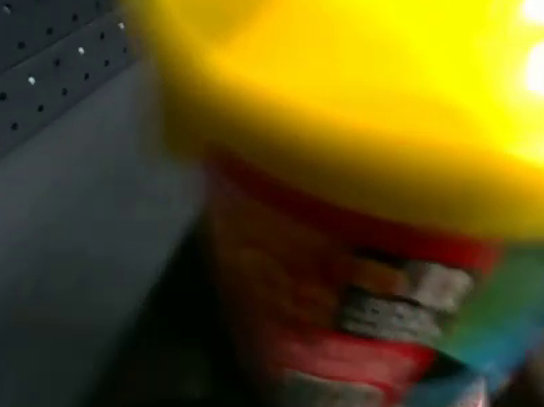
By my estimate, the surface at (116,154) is 324 mm from the camera.
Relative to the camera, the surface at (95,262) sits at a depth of 258 mm.
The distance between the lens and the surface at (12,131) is 317 mm.
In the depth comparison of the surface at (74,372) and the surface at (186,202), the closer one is the surface at (74,372).
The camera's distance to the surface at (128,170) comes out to 314 mm.
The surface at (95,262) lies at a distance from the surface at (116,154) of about 96 mm.
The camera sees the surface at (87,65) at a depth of 364 mm.
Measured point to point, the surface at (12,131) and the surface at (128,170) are 84 mm apart.
